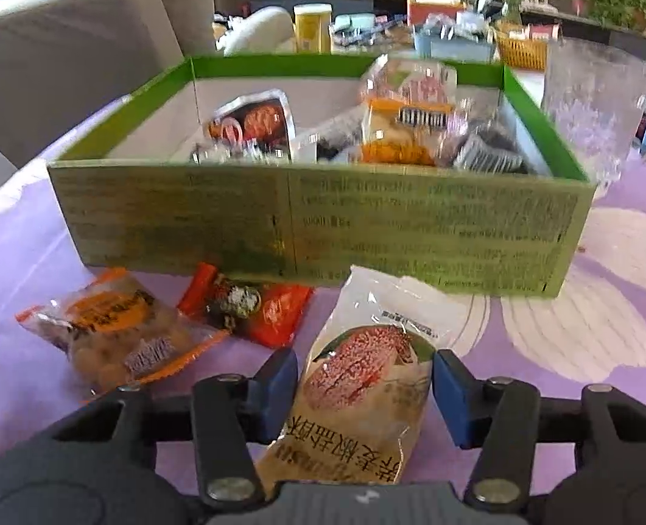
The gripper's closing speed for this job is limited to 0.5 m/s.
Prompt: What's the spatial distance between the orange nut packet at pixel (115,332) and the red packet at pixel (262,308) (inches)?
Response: 2.6 inches

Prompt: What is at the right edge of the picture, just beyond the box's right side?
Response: It is a clear, see-through container that looks like a drinking glass.

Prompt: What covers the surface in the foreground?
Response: It is covered by a purple cloth with a large pale pattern.

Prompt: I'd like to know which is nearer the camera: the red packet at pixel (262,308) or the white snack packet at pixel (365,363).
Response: The white snack packet

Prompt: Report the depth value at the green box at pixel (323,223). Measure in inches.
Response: 7.9 inches

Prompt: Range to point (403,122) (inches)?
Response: 9.8 inches

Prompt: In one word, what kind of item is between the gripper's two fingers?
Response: Packet

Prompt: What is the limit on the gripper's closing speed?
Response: 0.5 m/s

